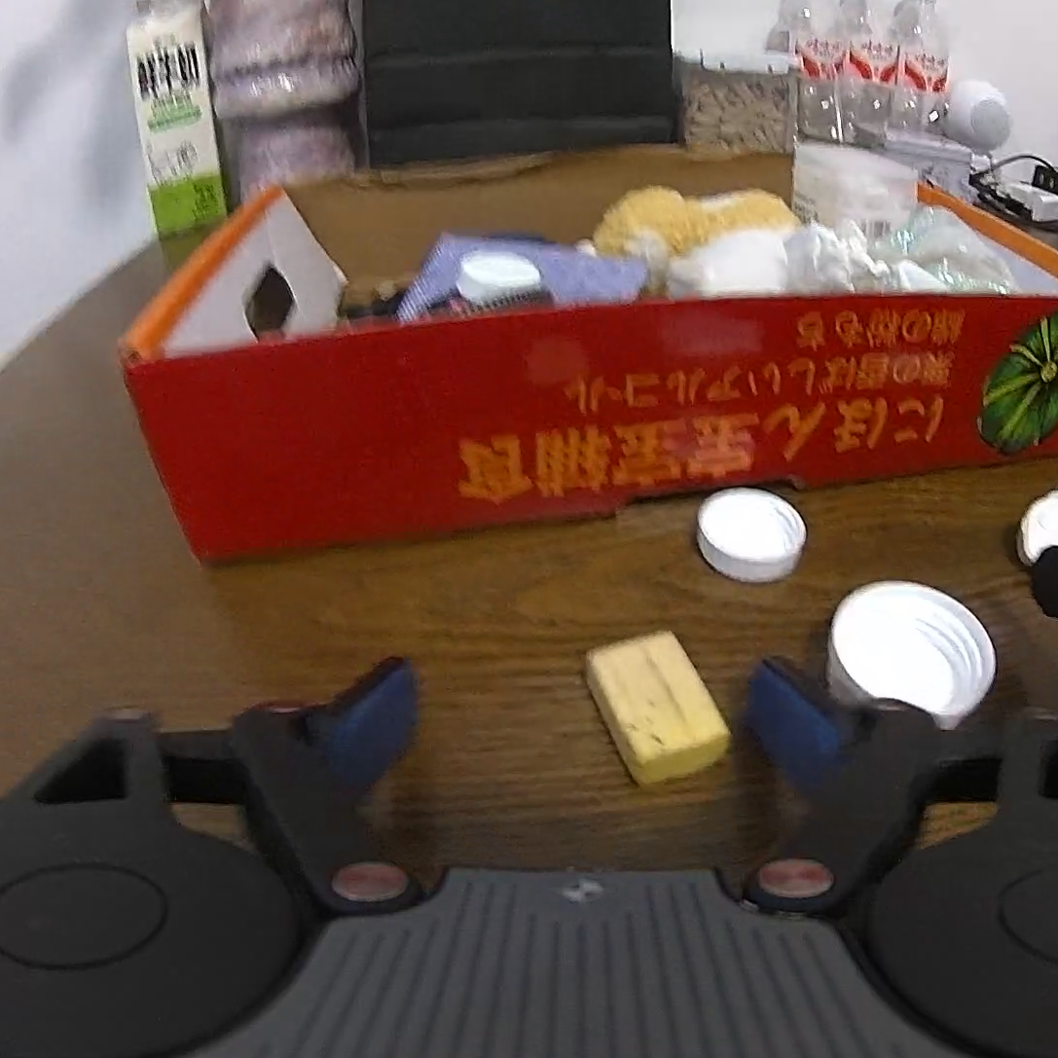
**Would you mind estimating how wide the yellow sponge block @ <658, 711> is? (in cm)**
About 2.3 centimetres.

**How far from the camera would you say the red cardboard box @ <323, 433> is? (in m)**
About 0.184 metres.

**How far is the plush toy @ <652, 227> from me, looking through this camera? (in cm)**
About 32.8 centimetres.

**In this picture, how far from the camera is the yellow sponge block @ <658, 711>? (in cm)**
About 15.2 centimetres.

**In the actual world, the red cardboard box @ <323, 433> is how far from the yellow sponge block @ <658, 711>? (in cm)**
About 11.1 centimetres.

